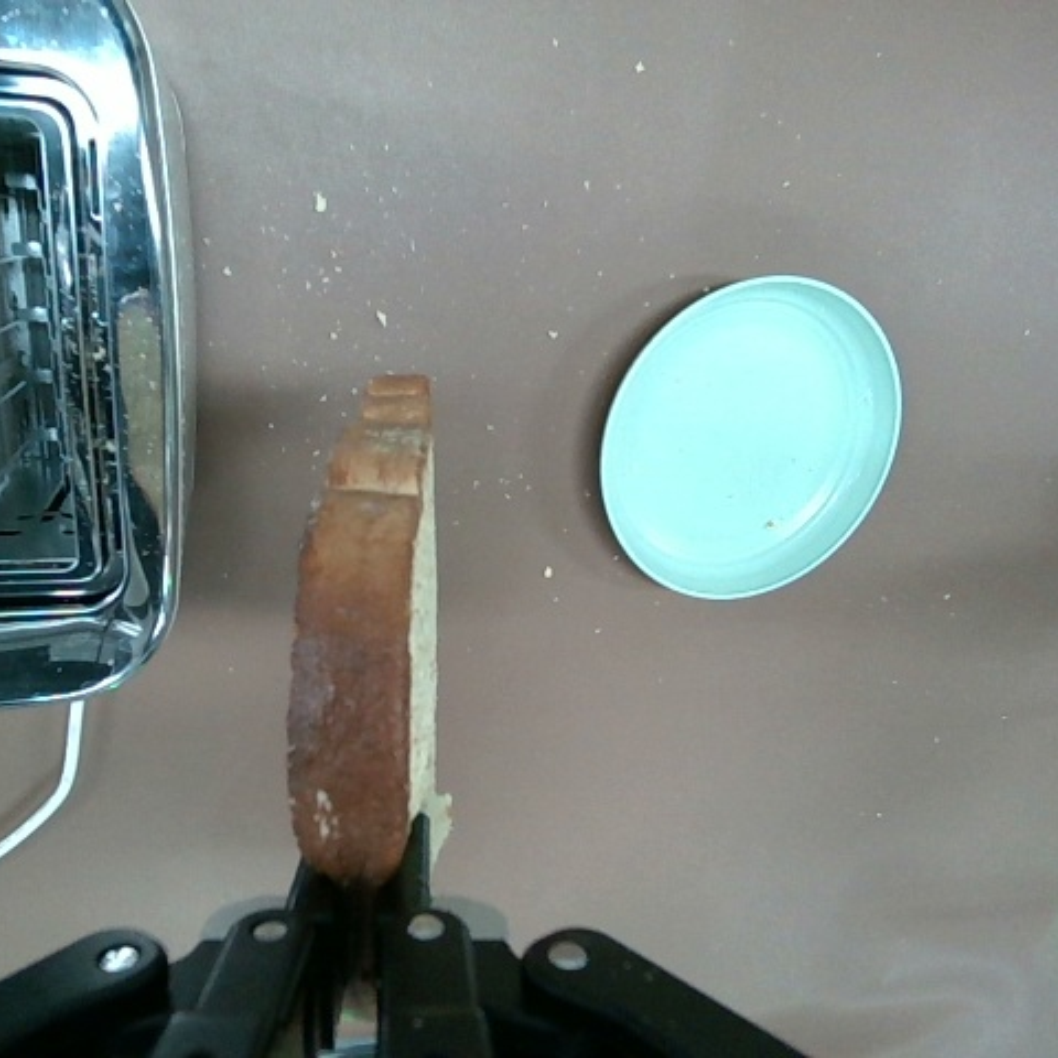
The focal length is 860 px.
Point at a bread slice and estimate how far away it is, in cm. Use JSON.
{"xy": [366, 574], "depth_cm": 13.1}
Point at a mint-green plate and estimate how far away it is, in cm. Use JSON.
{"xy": [750, 441], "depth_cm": 53.2}
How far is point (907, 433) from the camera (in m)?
0.560
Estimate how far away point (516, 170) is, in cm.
44.8
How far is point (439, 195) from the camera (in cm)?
44.4
